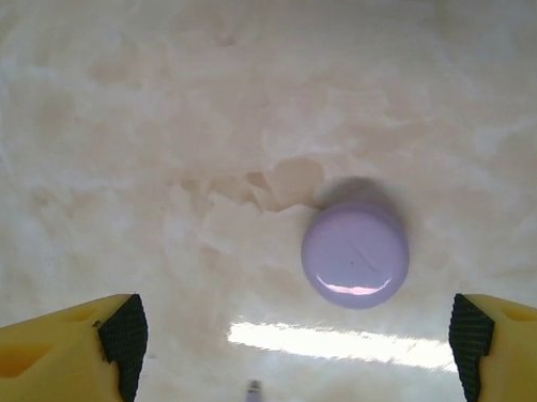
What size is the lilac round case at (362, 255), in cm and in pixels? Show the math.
True size: about 4.8 cm
Endpoints: (302, 255), (409, 255)
Apparent size = 409 - 302 = 107 px
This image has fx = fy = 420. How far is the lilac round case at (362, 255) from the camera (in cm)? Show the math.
Depth = focal length * true size / apparent size = 420 * 4.8 / 107 = 18.8 cm
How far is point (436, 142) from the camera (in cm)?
19.3
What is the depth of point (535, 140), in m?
0.184
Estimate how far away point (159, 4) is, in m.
0.214
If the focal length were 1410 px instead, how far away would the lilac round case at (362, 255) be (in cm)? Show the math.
Depth = focal length * true size / apparent size = 1410 * 4.8 / 107 = 63.3 cm
